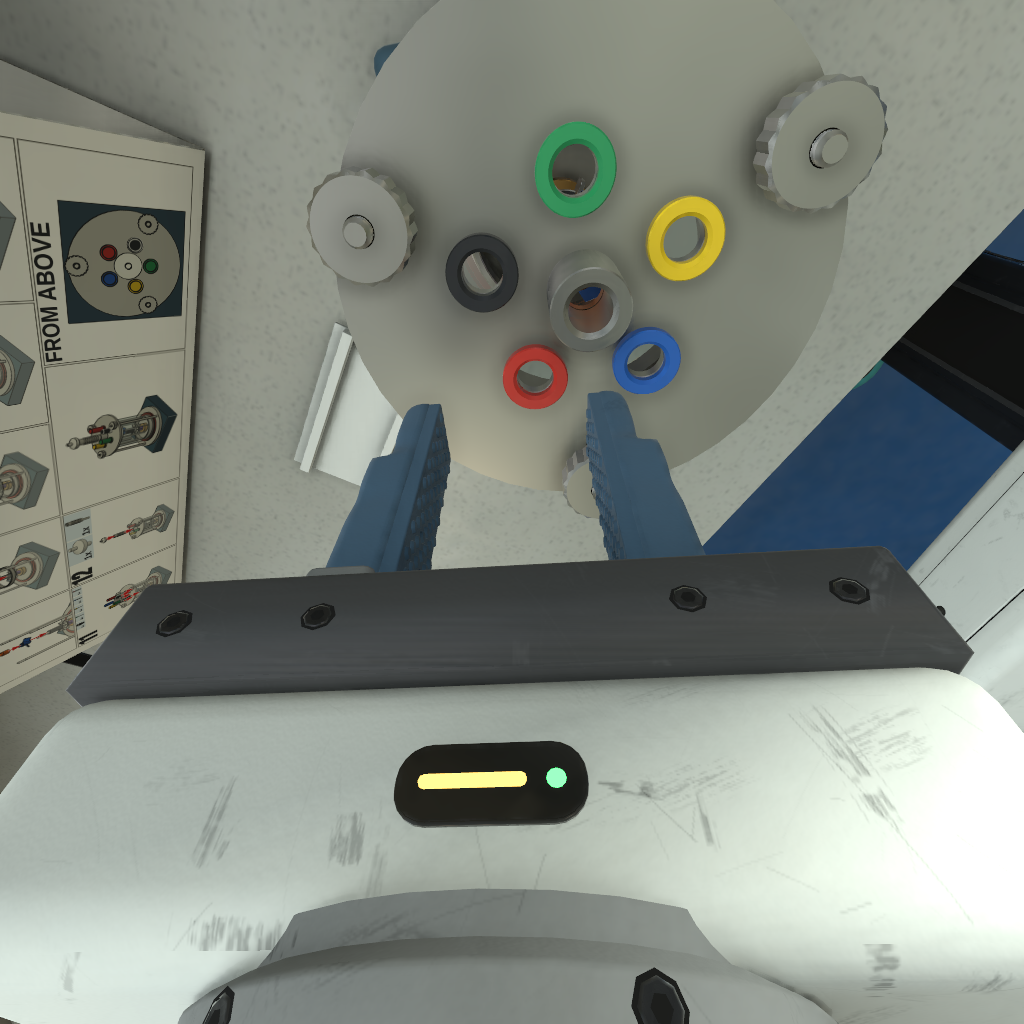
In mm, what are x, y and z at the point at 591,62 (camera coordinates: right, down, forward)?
(21, -117, 140)

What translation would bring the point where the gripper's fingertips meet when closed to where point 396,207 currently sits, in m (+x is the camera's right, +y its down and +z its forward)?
(-0.033, -0.058, -0.016)

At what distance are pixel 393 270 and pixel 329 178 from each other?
2.7 cm

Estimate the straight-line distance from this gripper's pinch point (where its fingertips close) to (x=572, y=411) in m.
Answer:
0.045

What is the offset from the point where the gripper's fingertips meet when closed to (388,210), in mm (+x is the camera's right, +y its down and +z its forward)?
(-35, -57, -15)

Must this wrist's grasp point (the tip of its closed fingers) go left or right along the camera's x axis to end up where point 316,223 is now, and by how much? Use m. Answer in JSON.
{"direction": "left", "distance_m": 0.056}

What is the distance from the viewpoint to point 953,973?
4.2cm

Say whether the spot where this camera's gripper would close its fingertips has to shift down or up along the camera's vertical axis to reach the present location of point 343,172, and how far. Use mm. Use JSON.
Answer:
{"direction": "up", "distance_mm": 65}

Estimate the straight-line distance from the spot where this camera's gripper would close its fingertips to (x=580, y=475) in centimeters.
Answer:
4.5

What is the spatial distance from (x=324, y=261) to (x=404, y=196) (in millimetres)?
29

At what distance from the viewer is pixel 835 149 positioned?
0.133 meters

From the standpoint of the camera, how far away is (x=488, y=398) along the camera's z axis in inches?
7.76

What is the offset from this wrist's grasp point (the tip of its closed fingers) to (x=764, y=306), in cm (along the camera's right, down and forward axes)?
(8.2, -4.2, 1.4)

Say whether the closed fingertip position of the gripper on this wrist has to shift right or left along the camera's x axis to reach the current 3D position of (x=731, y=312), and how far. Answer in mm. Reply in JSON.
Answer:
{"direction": "right", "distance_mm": 72}

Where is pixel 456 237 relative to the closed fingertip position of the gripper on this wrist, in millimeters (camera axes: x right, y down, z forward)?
(-18, -59, 3)

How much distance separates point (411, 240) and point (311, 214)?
2.8cm

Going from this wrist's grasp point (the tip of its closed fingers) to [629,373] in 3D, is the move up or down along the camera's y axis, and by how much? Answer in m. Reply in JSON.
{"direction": "up", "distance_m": 0.023}

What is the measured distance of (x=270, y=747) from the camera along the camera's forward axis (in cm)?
5.8

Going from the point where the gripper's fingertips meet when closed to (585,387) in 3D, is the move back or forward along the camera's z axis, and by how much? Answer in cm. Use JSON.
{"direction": "forward", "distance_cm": 3.2}

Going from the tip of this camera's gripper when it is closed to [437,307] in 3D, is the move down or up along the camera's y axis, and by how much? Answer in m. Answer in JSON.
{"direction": "up", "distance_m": 0.042}
